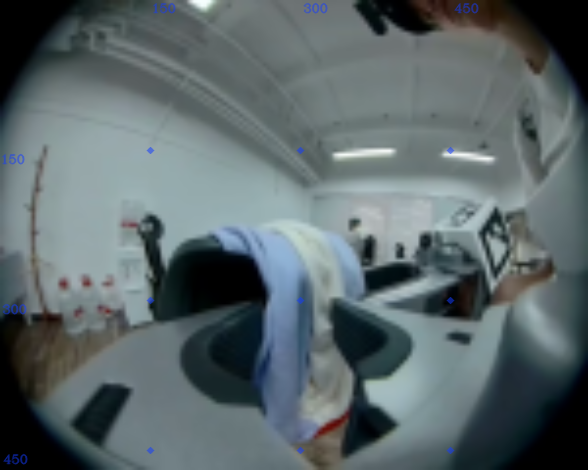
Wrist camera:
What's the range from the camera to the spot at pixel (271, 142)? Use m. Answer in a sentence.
In camera coordinates, the spot at pixel (271, 142) has a depth of 2.14 m.
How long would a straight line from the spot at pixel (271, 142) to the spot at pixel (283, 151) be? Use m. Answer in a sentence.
The Euclidean distance from the spot at pixel (271, 142) to the spot at pixel (283, 151) measures 0.34 m.
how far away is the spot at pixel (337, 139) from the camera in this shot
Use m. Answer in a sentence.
Judging by eye, the spot at pixel (337, 139) is 2.94 m from the camera.
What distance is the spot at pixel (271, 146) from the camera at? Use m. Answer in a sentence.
The camera is separated from the spot at pixel (271, 146) by 2.22 m.
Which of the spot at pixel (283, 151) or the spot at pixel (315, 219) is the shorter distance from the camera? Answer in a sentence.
Between the spot at pixel (315, 219) and the spot at pixel (283, 151), the nearer to the camera turns out to be the spot at pixel (283, 151).
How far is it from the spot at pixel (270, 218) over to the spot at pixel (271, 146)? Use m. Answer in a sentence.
Measured point to point, the spot at pixel (270, 218) and the spot at pixel (271, 146) are 1.42 m apart.
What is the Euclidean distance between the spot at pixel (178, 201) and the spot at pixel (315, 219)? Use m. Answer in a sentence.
The spot at pixel (315, 219) lies at a distance from the spot at pixel (178, 201) of about 3.27 m.
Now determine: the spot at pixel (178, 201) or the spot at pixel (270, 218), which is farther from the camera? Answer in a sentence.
Seen from the camera, of the spot at pixel (178, 201) and the spot at pixel (270, 218) the further one is the spot at pixel (270, 218).
